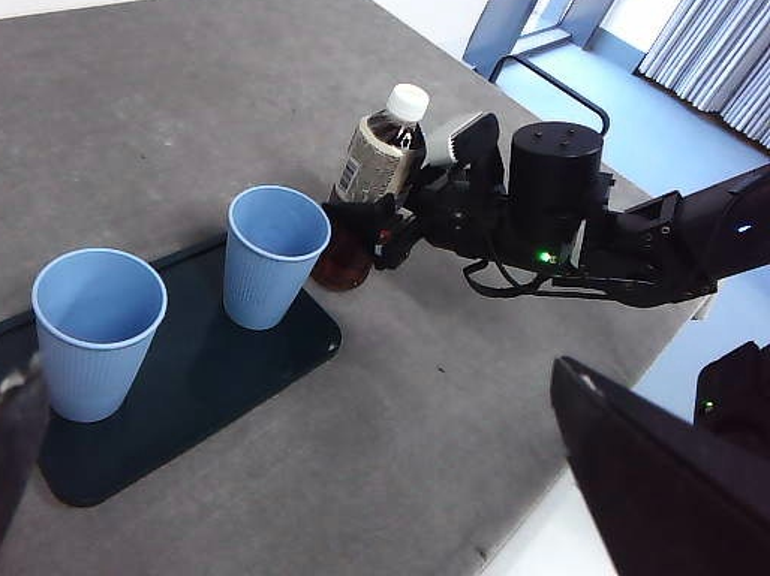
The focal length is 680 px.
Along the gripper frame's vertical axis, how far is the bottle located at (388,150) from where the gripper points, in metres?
Go 0.07 metres down.
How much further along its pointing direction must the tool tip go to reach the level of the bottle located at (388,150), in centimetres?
The bottle located at (388,150) is 42 centimetres ahead.
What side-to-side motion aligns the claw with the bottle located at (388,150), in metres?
That's 0.07 metres to the right.
